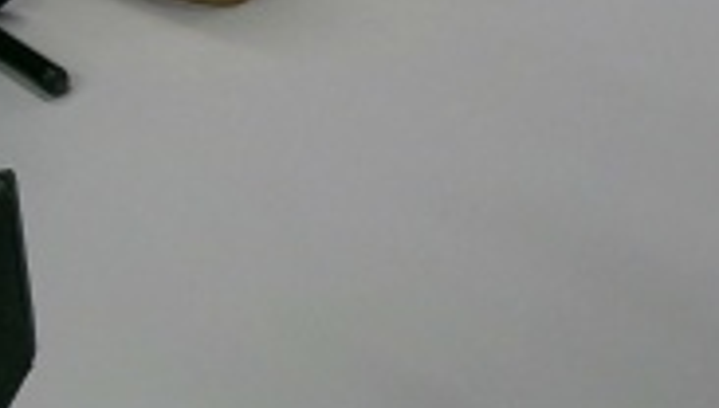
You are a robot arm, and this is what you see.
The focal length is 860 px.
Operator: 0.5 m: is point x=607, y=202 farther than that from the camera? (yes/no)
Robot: no
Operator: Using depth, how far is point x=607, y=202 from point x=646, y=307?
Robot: 0.040 m
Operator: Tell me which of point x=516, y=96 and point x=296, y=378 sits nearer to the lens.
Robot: point x=296, y=378
